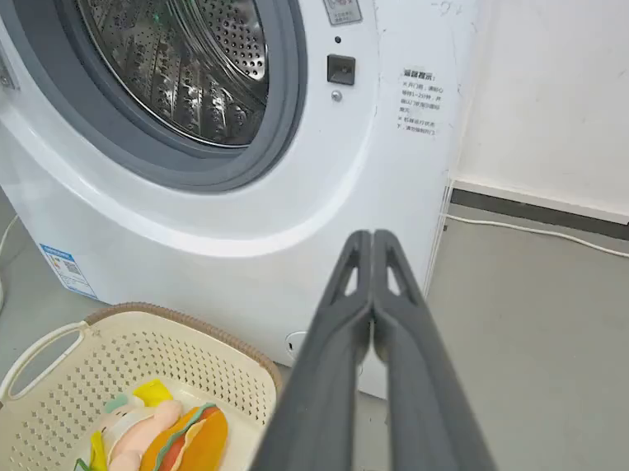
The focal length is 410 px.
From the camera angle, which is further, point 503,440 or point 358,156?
point 503,440

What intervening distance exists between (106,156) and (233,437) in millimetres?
403

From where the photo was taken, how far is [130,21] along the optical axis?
53.4cm

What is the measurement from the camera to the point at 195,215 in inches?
19.94

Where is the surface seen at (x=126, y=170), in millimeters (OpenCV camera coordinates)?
(-224, -79, 510)

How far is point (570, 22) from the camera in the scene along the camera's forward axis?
0.620 meters

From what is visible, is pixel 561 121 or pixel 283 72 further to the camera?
pixel 561 121

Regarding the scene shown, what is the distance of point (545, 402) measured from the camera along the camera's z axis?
58.5 centimetres

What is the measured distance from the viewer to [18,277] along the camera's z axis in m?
0.841

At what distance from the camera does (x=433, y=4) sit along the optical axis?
24.2 cm

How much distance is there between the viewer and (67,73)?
481 mm

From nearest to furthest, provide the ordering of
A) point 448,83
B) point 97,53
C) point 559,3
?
point 448,83, point 97,53, point 559,3

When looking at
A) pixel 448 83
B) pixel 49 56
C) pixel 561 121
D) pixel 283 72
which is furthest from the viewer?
pixel 561 121

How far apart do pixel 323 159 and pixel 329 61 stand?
0.091 m

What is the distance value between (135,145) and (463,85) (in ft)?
1.295

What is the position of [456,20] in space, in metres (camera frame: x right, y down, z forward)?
(0.089, -0.137, 0.241)

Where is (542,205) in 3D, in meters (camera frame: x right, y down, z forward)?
(0.498, -0.066, 0.835)

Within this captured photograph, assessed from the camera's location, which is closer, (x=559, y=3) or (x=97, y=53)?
(x=97, y=53)

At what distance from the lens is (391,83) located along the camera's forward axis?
28.4 cm

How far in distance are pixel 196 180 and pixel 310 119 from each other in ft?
0.561

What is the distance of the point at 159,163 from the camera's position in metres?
0.486

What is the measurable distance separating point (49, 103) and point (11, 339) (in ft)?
1.498

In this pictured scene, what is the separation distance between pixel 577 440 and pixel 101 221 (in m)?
0.721
